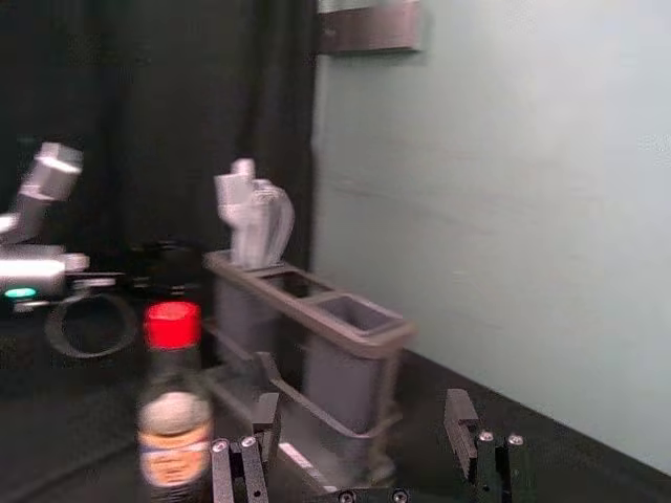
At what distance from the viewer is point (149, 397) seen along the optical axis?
28.6 cm

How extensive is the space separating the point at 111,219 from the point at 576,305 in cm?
94.4

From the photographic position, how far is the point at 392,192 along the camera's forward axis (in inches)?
37.49

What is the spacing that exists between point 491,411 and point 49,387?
0.50 m

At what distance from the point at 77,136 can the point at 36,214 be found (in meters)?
0.47

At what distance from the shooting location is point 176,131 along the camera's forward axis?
919mm

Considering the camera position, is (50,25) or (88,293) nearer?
(88,293)

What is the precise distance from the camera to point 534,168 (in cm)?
74.3

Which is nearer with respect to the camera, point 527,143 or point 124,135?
point 527,143

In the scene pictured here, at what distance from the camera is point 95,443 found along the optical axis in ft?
1.24

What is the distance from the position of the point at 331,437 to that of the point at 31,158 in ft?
2.52

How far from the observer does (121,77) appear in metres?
0.82

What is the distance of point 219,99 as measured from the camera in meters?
0.94

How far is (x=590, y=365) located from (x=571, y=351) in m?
0.04

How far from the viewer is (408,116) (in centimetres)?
89.4

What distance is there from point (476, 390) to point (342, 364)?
0.965 feet

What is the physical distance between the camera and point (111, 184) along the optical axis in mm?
870

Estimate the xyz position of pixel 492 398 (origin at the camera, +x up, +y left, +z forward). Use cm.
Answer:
(-18.3, -19.7, 51.4)

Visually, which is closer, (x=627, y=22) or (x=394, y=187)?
(x=627, y=22)

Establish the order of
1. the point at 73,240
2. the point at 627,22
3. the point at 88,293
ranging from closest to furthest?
1. the point at 88,293
2. the point at 627,22
3. the point at 73,240

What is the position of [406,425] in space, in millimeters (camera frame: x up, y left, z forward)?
(-198, -81, 468)

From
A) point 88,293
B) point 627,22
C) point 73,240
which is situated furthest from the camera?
point 73,240

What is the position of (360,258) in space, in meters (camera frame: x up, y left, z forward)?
(-0.015, -0.064, 1.050)
